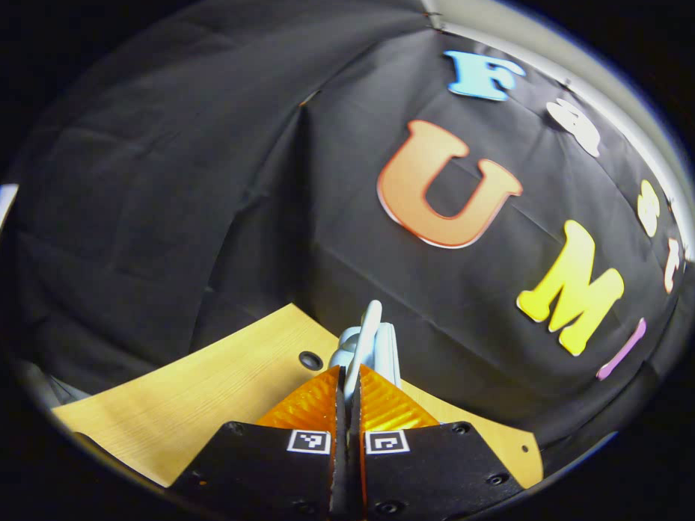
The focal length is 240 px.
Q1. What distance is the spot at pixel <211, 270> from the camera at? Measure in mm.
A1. around 628 millimeters

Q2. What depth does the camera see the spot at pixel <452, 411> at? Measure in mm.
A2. around 542 millimeters

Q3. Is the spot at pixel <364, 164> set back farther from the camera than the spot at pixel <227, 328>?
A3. no

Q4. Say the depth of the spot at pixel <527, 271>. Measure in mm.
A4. around 495 millimeters

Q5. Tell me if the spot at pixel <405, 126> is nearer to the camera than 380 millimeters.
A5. no

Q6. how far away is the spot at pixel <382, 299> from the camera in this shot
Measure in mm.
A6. around 589 millimeters

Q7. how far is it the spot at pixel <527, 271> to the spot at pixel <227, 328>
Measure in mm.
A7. around 920 millimeters

